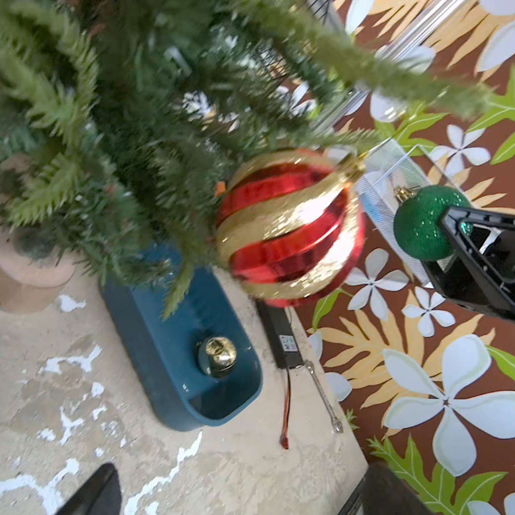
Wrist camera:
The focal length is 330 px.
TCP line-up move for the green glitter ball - 14.0 centimeters to the right; 0.7 centimeters up.
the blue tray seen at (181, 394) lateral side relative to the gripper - Left.
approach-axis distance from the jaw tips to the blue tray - 20.5 centimeters.
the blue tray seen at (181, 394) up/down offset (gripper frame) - 15.6 centimeters down.
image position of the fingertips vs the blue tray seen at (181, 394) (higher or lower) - Lower.
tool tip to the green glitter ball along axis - 19.3 centimeters.
